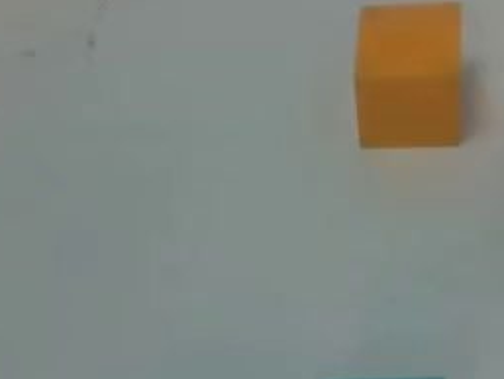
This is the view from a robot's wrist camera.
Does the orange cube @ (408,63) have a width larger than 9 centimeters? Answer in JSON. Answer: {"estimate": false}
